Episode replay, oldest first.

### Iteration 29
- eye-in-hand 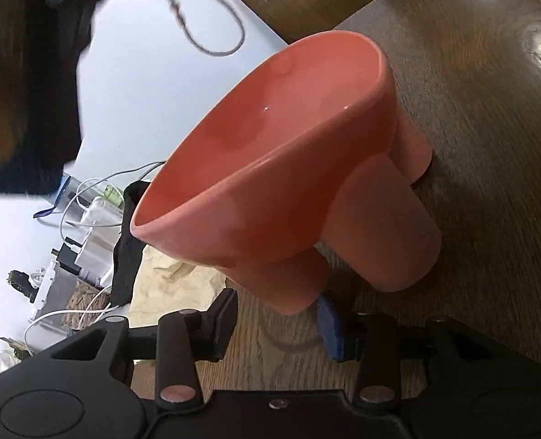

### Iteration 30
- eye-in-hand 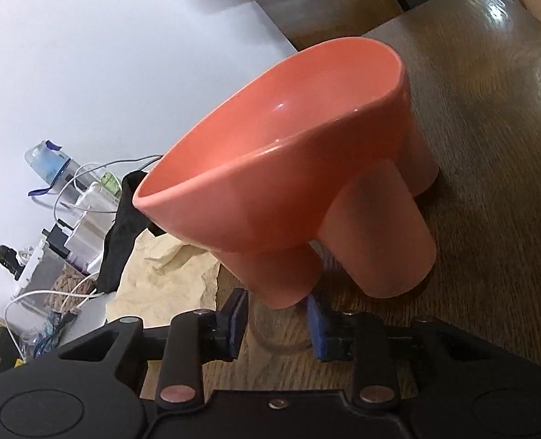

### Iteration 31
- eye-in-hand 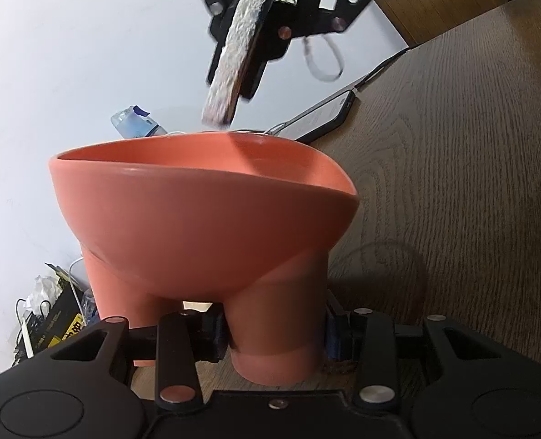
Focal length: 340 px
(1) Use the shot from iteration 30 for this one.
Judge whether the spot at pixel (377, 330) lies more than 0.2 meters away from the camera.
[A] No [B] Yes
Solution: A
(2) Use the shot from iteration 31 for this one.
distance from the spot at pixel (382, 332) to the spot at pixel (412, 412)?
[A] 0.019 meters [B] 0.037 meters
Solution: B
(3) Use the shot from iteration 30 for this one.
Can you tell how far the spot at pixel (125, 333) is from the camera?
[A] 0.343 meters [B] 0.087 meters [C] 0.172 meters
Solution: B
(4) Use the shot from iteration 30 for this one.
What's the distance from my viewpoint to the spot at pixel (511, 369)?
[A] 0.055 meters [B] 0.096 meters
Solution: A
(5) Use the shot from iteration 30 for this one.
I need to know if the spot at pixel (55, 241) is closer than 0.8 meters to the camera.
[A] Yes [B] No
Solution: A
